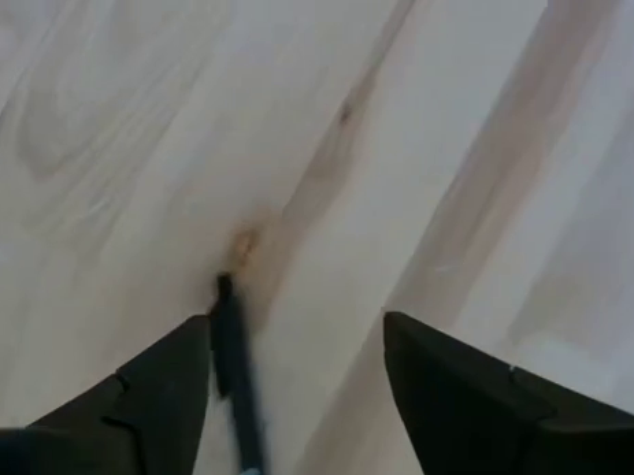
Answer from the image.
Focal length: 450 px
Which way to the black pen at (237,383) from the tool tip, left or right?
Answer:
Left.
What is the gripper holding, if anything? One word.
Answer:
Nothing
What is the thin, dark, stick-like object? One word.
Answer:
Pen
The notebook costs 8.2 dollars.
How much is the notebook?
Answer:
8.2 dollars
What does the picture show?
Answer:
A blurry view from a gripper with two dark fingers over a pale wooden surface, with a black pen lying on it.
